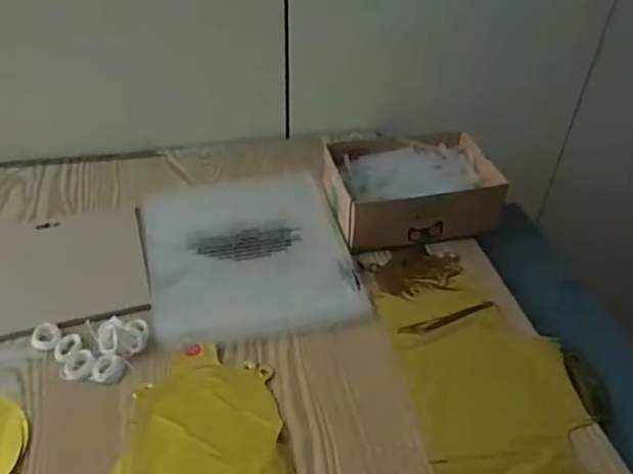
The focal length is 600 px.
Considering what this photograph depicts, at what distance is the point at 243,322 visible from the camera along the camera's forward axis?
59.8 cm

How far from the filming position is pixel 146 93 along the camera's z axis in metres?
0.769

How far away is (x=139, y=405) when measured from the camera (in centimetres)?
51.8

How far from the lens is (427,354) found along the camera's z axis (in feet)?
1.899

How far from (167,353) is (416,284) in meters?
0.268

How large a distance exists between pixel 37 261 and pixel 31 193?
13.4 centimetres

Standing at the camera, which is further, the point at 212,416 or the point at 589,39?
the point at 589,39

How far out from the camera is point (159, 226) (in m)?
0.673

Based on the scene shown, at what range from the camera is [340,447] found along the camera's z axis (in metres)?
0.495

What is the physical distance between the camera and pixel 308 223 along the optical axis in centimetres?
70.5

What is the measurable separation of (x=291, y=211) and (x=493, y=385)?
0.303 metres

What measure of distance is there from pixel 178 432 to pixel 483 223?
404mm

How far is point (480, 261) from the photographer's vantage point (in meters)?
0.674

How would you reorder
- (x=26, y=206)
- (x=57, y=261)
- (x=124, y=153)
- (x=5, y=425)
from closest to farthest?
(x=5, y=425), (x=57, y=261), (x=26, y=206), (x=124, y=153)

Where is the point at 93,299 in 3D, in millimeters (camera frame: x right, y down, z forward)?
(-235, 66, 631)

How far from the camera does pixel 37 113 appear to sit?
746 mm

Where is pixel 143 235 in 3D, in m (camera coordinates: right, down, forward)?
(-0.197, -0.002, 0.684)

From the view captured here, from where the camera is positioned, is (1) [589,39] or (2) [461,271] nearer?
(2) [461,271]

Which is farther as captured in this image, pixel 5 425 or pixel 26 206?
pixel 26 206

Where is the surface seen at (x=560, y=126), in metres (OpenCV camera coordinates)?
(0.393, -0.178, 0.963)

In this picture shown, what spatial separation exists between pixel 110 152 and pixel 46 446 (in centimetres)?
42.6

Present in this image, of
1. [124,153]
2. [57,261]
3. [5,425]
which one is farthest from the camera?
[124,153]
